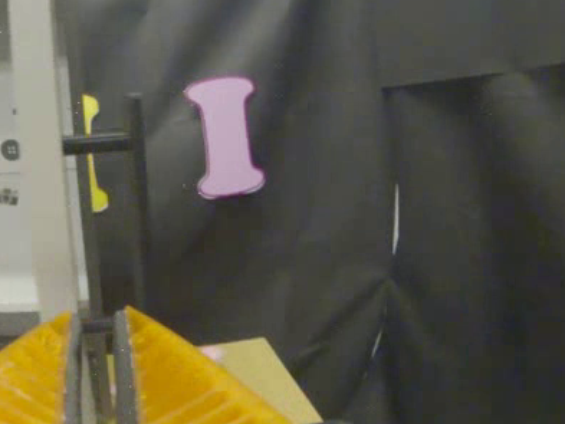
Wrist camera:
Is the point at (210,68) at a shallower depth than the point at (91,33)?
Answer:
nope
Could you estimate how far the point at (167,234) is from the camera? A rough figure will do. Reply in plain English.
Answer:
The point at (167,234) is at a depth of 44 cm.
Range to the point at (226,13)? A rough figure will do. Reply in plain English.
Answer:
In this image, the depth of the point at (226,13) is roughly 41 cm.
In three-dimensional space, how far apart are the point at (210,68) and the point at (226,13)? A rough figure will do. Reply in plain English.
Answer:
The distance of the point at (210,68) from the point at (226,13) is about 6 cm.
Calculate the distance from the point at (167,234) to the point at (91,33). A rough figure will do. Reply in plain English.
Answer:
The actual distance between the point at (167,234) and the point at (91,33) is close to 23 cm.
